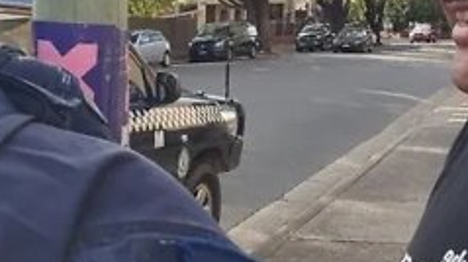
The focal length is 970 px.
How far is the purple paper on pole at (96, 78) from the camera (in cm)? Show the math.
Edges: (115, 25), (116, 141)
True size ~ 34.5 cm
Apparent size = sqrt((116 - 115)**2 + (141 - 25)**2) = 116 px
Depth = focal length * true size / apparent size = 970 * 34.5 / 116 = 288.5 cm
